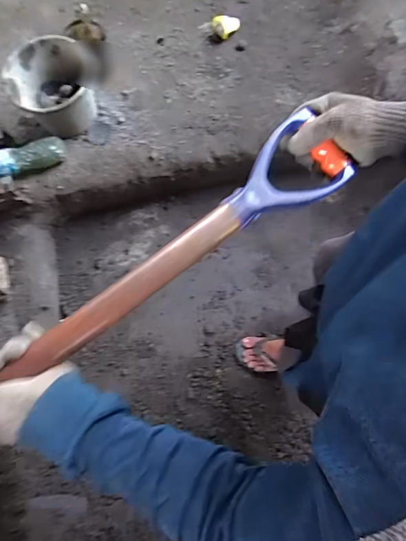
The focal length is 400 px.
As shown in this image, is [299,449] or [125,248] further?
[125,248]

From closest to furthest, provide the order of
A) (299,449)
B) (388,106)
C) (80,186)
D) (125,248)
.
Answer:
1. (388,106)
2. (299,449)
3. (80,186)
4. (125,248)

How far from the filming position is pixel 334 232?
1.33 m

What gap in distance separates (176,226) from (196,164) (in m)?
0.24

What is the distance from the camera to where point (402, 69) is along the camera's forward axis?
119.0 centimetres

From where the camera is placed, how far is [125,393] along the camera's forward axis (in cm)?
127.9

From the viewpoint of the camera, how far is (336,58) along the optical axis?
1.26m

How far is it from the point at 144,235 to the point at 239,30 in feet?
2.52

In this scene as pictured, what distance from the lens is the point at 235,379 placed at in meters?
1.28

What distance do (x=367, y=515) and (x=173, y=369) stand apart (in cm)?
115.1

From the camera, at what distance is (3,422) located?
0.37m

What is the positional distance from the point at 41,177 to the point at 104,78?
40.0 cm

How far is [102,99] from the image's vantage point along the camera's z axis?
1.31m

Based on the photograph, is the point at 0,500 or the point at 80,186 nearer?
the point at 0,500

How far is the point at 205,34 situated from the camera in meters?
1.37

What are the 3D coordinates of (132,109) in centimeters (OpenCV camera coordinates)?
(-23.1, -52.6, 130.6)

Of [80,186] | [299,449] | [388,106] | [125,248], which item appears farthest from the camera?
[125,248]

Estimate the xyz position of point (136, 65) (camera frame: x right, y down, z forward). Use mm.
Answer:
(-222, -685, 1335)

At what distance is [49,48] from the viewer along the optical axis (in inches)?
47.83

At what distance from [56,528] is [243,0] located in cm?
173.8

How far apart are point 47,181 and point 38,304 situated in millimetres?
386

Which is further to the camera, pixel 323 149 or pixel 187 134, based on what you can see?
pixel 187 134

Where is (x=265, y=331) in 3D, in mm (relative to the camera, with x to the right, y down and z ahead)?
(209, 202, 1324)
